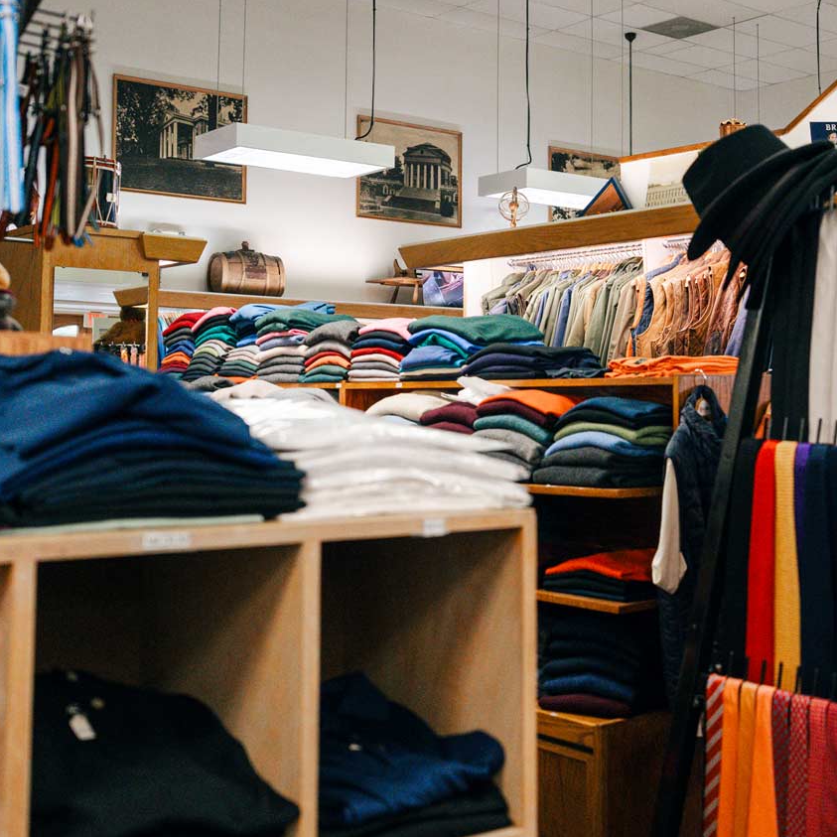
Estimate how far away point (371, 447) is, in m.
1.58
